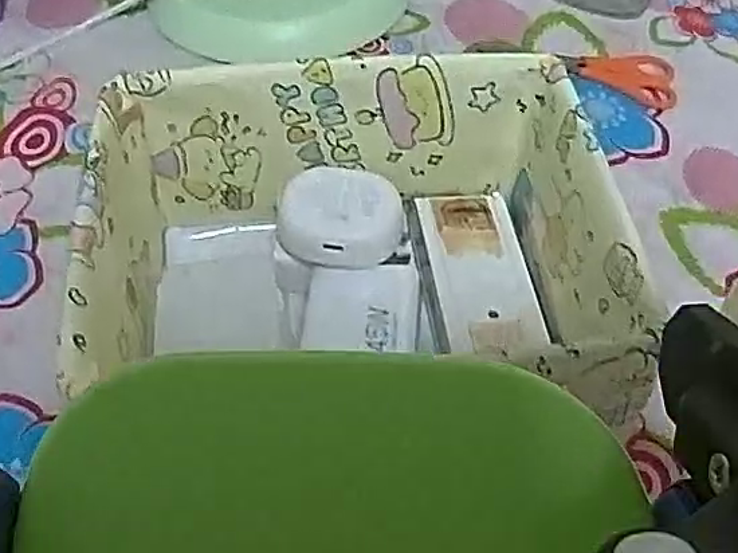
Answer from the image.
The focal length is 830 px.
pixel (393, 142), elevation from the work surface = 2.3 inches
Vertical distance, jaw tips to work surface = 7.4 inches
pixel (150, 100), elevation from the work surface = 3.5 inches
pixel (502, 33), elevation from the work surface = 0.0 inches
